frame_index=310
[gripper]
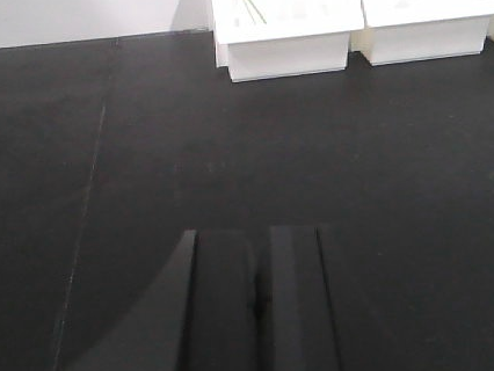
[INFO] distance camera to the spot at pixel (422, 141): 49 cm.
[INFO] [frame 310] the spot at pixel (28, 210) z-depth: 44 cm.
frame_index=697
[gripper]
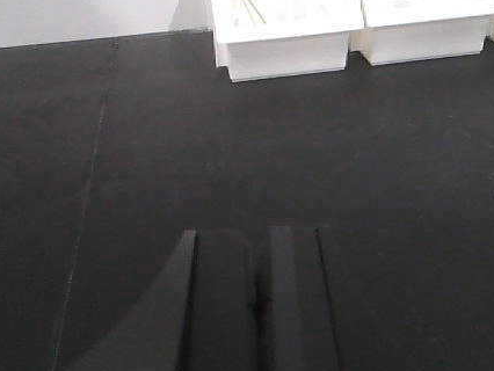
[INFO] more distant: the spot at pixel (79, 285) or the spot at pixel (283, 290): The spot at pixel (79, 285).
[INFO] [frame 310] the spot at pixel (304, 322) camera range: 9 cm.
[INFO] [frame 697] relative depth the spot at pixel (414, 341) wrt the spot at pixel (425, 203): -10 cm.
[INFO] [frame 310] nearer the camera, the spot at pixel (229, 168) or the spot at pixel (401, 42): The spot at pixel (229, 168).
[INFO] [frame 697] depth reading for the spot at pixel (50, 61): 72 cm.
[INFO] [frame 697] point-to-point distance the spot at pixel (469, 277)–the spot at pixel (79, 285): 24 cm.
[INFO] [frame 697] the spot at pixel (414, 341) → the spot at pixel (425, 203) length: 13 cm.
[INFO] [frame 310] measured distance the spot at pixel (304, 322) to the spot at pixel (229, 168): 39 cm.
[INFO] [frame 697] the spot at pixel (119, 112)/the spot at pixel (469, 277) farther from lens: The spot at pixel (119, 112).
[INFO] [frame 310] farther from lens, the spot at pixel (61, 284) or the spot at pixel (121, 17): The spot at pixel (121, 17).
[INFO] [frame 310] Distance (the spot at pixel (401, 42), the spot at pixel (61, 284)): 44 cm.
